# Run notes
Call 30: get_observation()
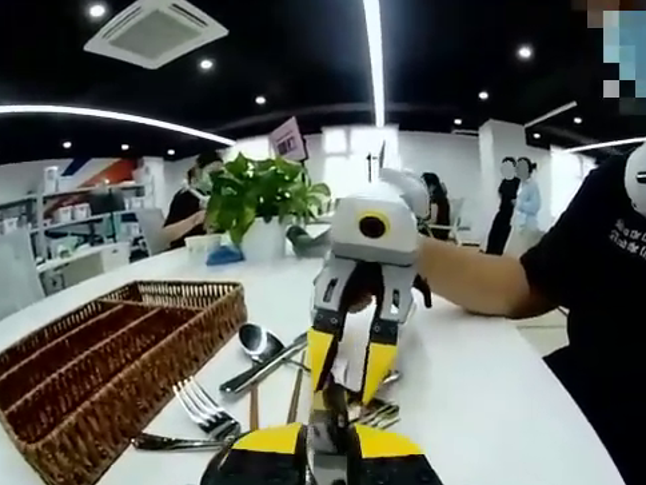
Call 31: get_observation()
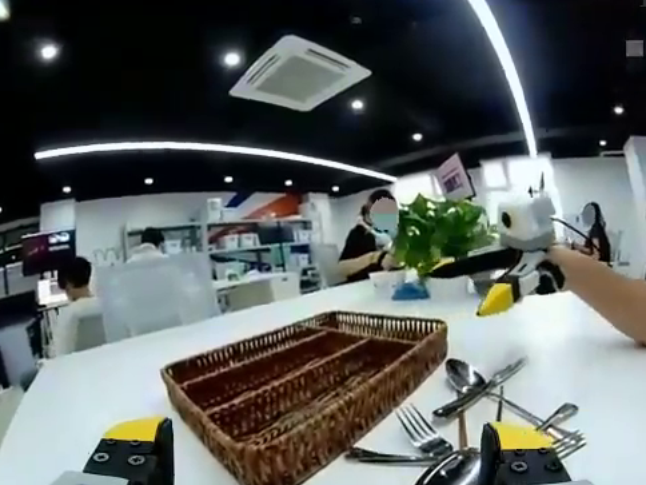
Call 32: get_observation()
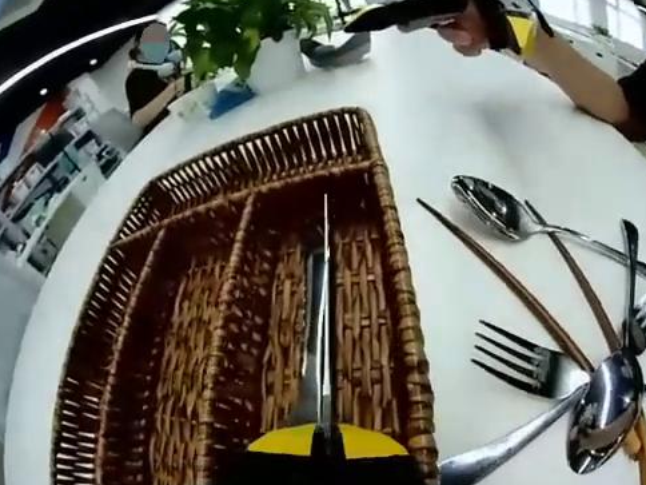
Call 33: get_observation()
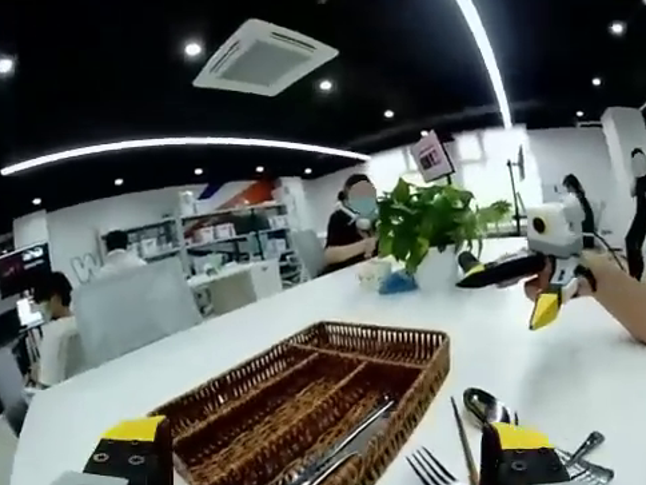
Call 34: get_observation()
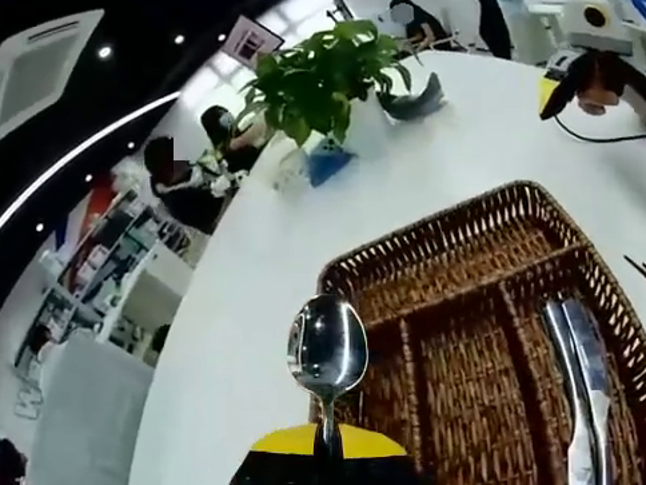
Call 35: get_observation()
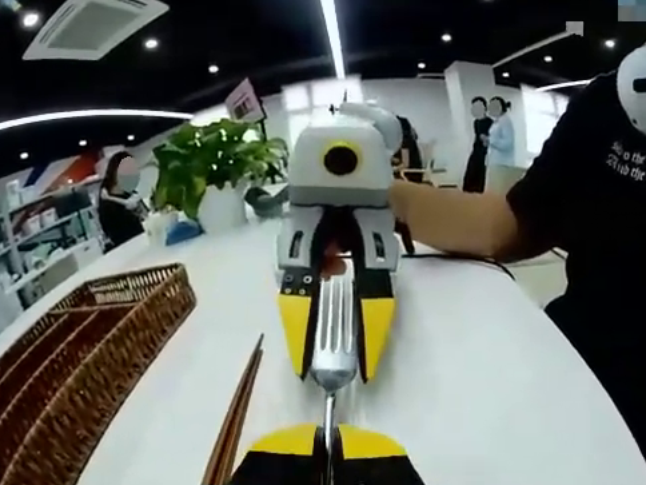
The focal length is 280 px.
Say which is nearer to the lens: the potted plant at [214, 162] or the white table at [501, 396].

the white table

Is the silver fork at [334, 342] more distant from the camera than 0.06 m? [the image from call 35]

yes

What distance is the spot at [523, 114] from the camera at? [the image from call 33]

3.51 m

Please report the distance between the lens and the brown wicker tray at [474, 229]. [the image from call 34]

0.26 m

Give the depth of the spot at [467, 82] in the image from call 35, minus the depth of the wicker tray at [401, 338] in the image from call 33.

3.14 m

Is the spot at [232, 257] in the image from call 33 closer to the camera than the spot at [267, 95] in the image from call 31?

no

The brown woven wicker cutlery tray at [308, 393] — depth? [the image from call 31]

0.28 m

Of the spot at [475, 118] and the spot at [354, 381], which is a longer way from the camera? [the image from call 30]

the spot at [475, 118]

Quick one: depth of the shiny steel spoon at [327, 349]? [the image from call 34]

0.13 m

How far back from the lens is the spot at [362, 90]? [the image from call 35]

4.55 m

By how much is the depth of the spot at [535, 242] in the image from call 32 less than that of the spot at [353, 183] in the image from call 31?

5.61 m

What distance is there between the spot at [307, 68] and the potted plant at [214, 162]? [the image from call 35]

4.45 m

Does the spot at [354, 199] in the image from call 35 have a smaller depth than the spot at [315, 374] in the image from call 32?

no

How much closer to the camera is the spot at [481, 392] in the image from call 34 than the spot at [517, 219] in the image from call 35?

0.14 m

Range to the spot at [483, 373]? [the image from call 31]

0.29 m

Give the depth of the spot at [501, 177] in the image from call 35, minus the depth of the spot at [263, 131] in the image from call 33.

-1.19 m

